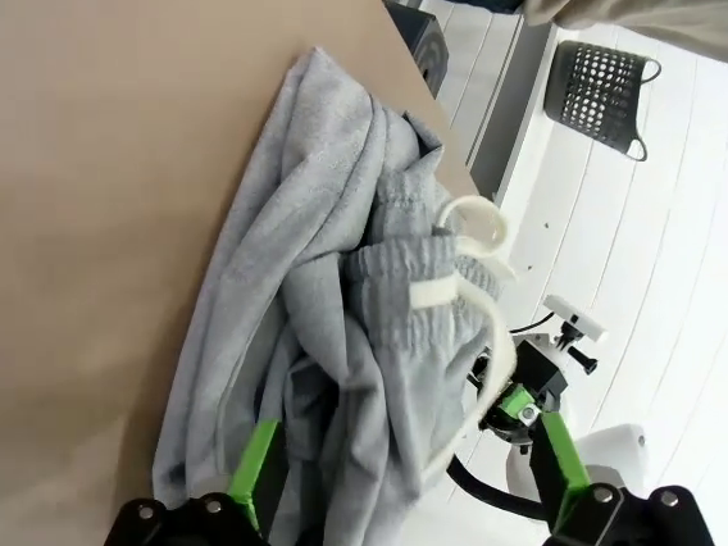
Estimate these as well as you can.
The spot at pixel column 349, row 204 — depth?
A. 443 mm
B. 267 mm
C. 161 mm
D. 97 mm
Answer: C
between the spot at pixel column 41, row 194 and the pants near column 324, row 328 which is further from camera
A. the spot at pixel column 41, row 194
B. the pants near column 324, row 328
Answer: B
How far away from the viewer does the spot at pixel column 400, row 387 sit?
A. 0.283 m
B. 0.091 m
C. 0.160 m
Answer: C
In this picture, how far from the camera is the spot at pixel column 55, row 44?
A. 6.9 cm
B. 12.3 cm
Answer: A
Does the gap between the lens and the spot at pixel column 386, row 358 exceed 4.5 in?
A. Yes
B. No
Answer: A
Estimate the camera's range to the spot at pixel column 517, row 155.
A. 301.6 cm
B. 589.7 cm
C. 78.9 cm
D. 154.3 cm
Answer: C
